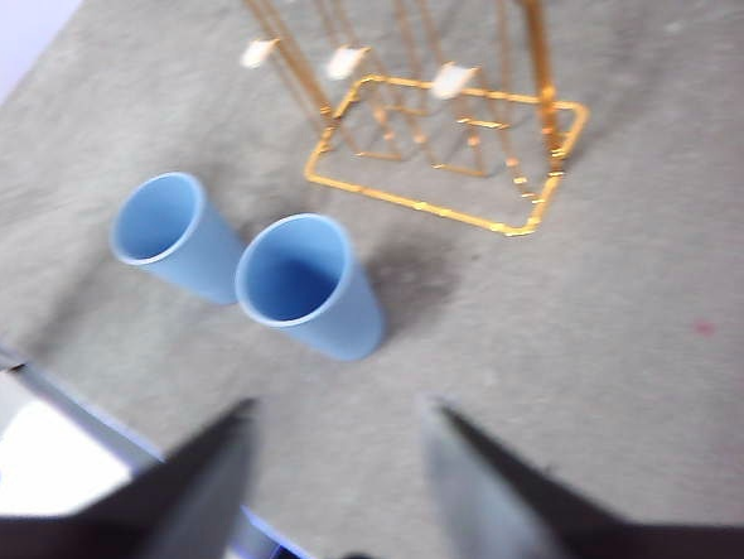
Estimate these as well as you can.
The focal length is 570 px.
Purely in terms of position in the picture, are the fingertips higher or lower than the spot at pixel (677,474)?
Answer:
higher
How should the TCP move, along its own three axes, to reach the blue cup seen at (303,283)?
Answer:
36 millimeters left, 74 millimeters down, 300 millimeters forward
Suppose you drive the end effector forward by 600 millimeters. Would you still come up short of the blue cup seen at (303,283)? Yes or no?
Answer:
no
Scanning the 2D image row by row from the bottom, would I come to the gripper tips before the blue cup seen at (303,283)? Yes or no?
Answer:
yes
